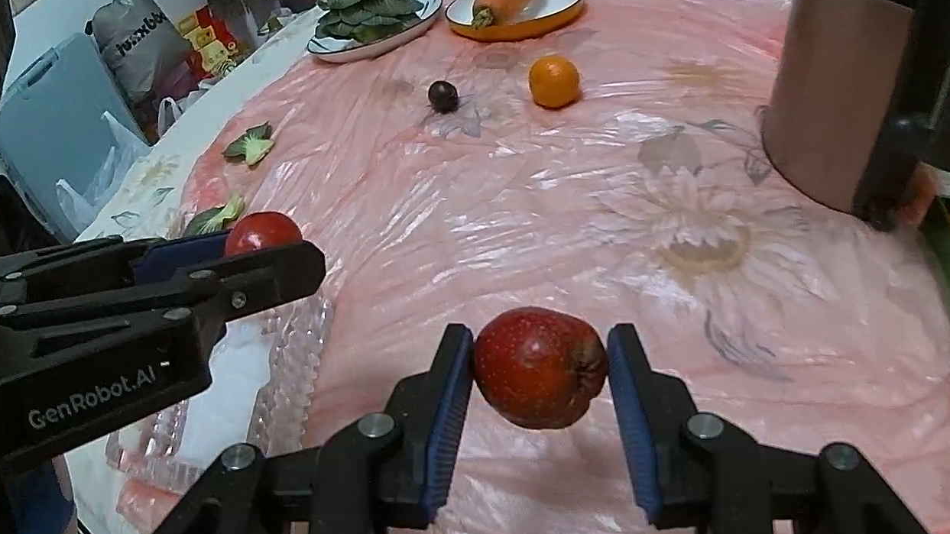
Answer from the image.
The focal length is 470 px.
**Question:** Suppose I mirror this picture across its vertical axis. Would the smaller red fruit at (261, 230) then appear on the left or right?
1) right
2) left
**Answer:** 1) right

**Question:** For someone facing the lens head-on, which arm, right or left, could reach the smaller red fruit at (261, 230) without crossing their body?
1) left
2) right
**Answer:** 2) right

